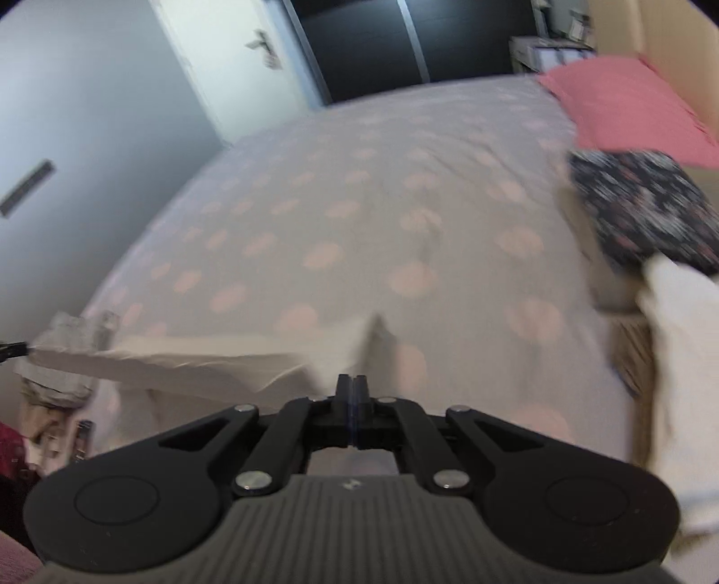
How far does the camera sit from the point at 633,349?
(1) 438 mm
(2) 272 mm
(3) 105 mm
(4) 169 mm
(2) 272 mm
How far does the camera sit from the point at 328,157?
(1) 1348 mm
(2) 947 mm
(2) 947 mm
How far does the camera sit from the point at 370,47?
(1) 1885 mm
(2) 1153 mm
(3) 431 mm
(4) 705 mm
(1) 1885 mm
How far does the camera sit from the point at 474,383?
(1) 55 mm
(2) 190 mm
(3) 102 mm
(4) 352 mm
(4) 352 mm
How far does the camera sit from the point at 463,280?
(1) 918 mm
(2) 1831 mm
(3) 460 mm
(3) 460 mm
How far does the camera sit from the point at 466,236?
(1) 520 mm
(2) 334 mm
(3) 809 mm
(1) 520 mm
